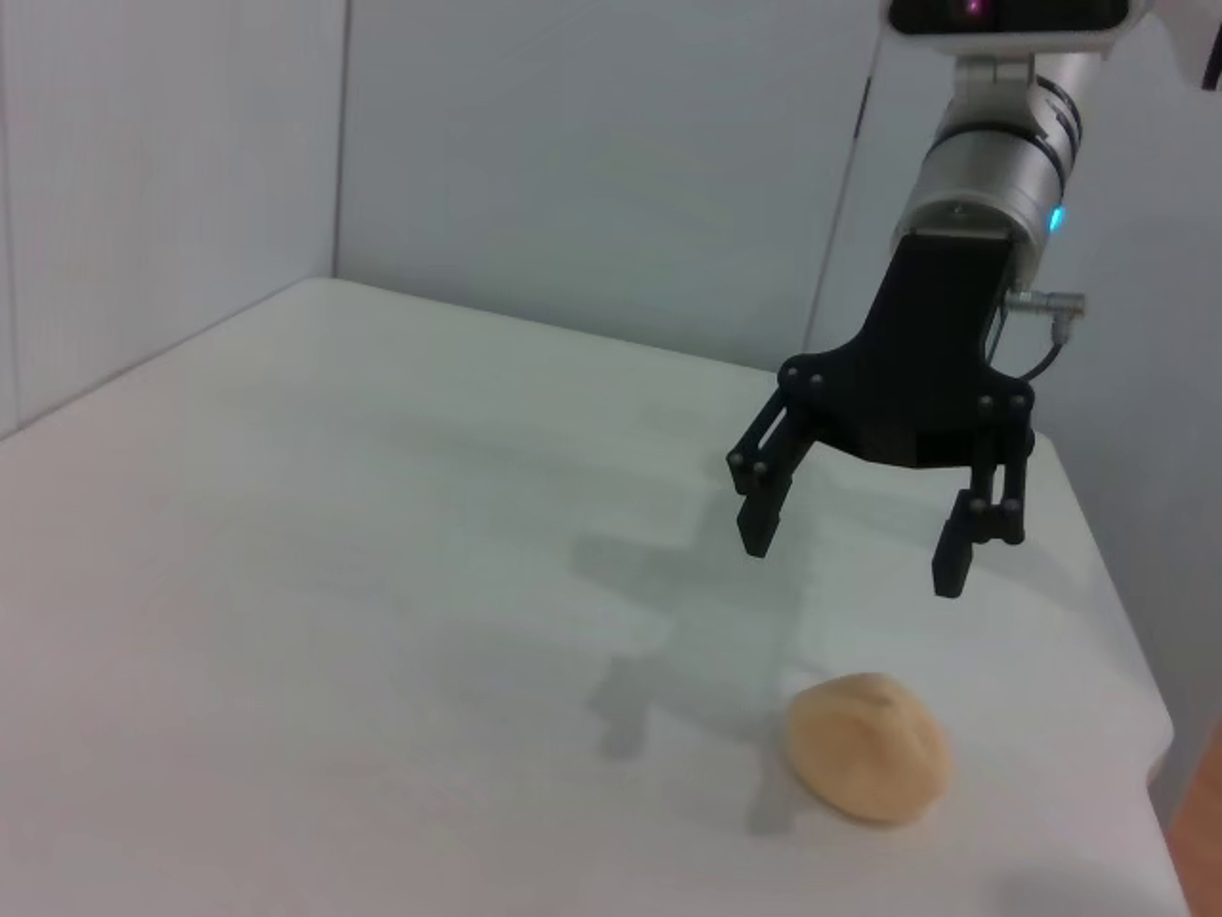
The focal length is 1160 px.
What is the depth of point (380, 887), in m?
0.37
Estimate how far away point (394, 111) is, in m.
0.89
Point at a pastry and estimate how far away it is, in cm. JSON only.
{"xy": [869, 747], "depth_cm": 43.1}
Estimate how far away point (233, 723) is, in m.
0.43
